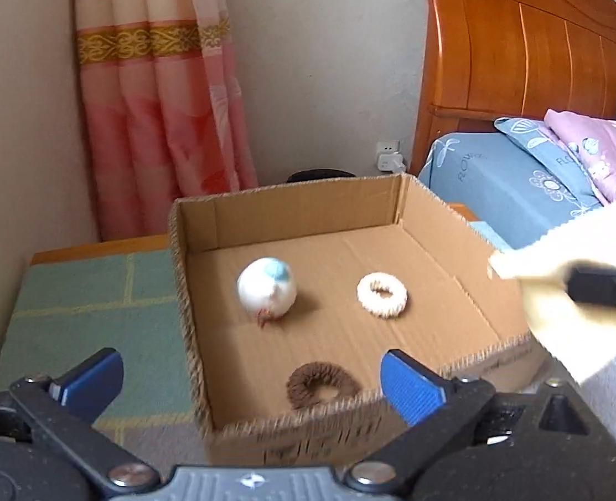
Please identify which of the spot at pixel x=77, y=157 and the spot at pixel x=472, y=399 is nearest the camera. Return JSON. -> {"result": "spot at pixel x=472, y=399"}
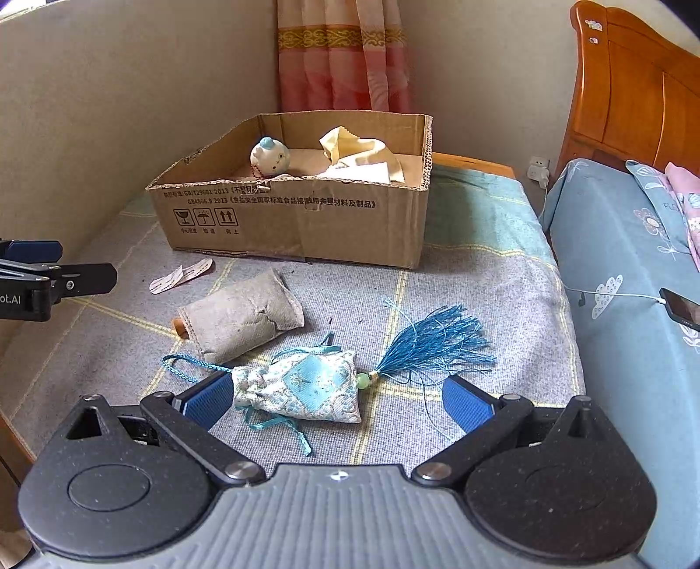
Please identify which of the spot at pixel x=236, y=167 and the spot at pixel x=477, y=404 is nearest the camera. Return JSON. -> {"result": "spot at pixel x=477, y=404"}
